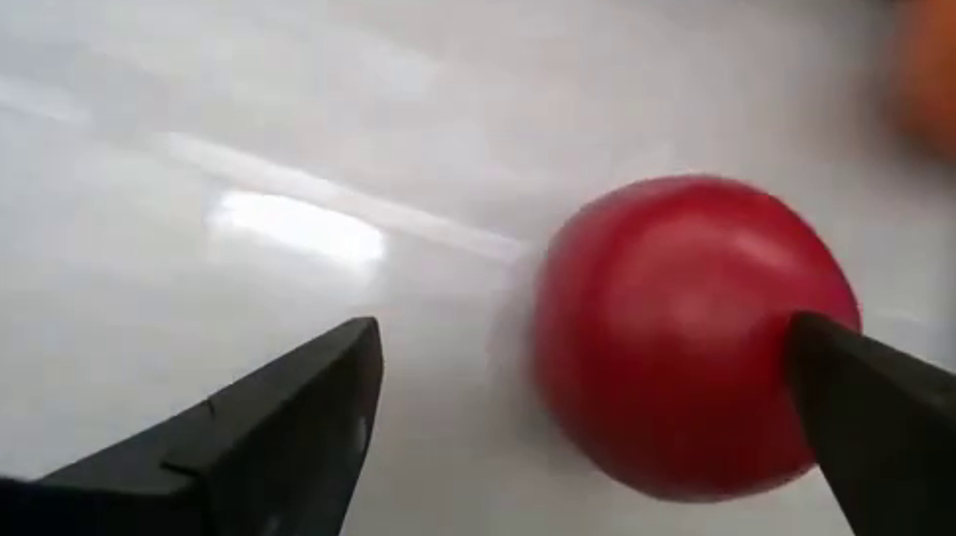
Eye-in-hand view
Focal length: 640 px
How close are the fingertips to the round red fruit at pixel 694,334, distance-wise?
~2cm

